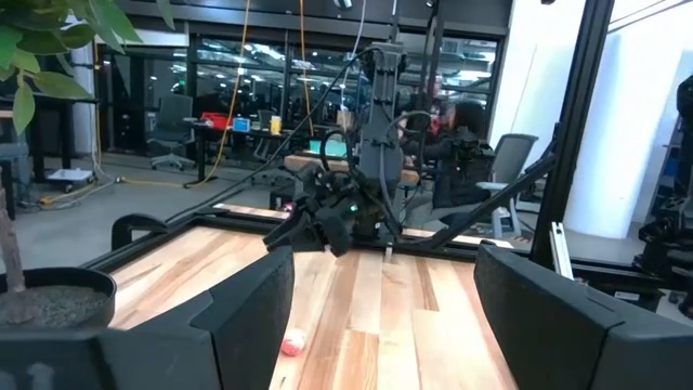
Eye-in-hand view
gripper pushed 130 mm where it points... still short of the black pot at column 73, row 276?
Yes.
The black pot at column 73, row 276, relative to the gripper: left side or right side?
Left.
